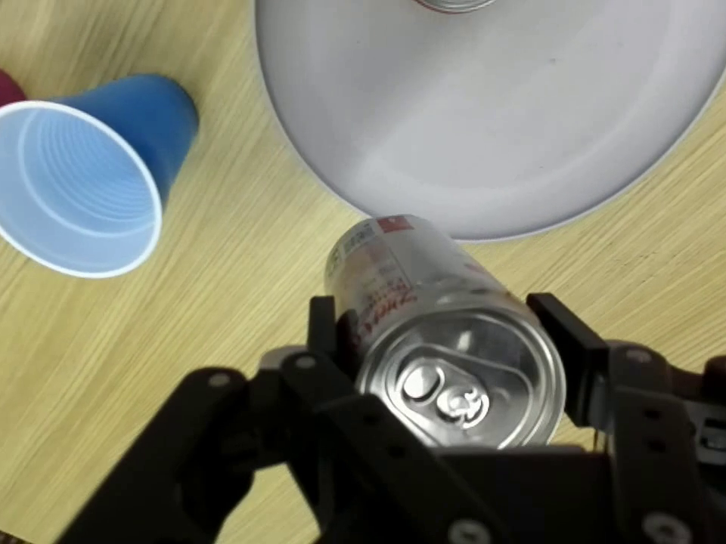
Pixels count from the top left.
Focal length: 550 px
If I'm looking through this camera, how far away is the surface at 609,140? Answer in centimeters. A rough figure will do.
35
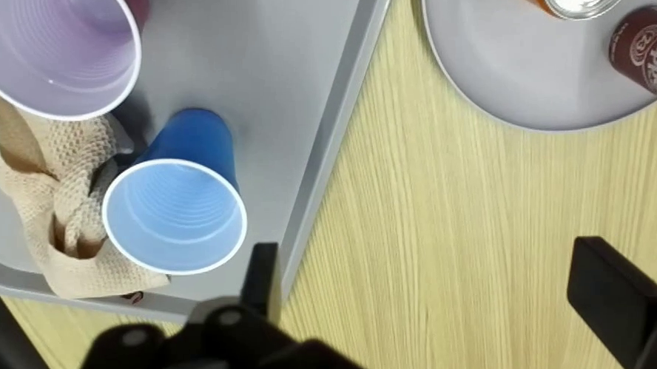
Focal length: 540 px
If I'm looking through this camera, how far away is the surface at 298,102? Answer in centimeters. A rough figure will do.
45
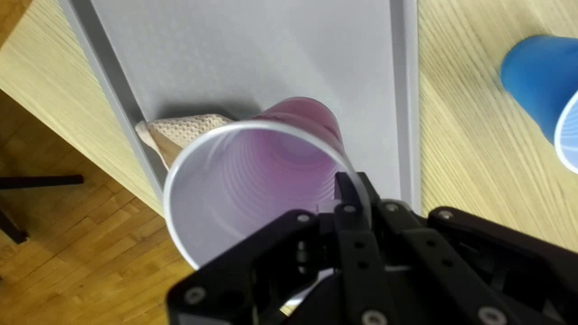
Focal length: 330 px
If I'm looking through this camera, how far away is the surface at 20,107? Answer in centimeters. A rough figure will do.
120
